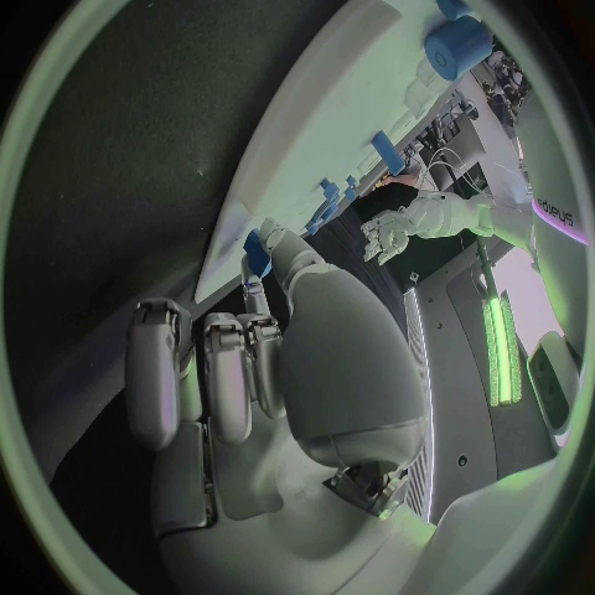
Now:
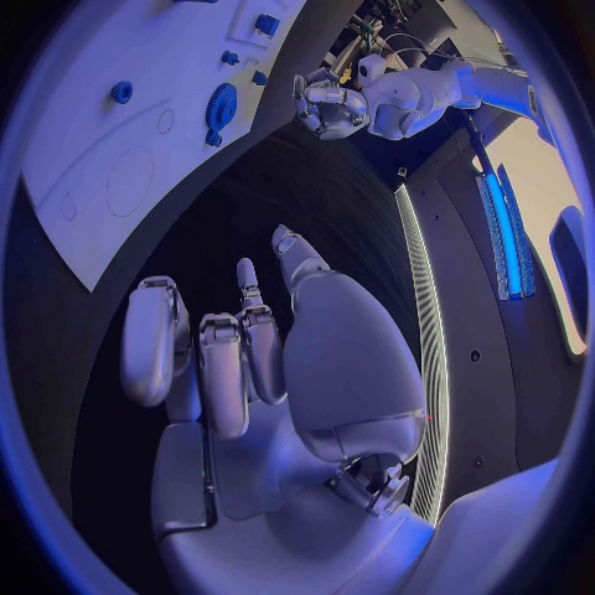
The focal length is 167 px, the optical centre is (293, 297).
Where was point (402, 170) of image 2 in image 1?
[414, 275]
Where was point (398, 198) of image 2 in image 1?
[406, 300]
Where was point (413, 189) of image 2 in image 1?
[422, 294]
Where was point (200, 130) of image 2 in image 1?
[308, 218]
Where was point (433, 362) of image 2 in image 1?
[419, 462]
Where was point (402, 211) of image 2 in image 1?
[408, 312]
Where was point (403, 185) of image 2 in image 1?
[413, 289]
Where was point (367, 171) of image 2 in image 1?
[383, 270]
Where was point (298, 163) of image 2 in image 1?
[329, 248]
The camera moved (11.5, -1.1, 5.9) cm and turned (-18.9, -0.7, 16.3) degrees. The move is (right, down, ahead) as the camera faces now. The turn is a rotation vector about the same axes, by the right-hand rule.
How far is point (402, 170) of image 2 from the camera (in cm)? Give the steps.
Match in image 1: (414, 275)
Lens distortion: too large to triangulate
Depth by eye ≈ 209.6 cm
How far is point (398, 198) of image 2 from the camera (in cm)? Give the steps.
Match in image 1: (406, 300)
Lens distortion: too large to triangulate
Depth by eye ≈ 221.1 cm
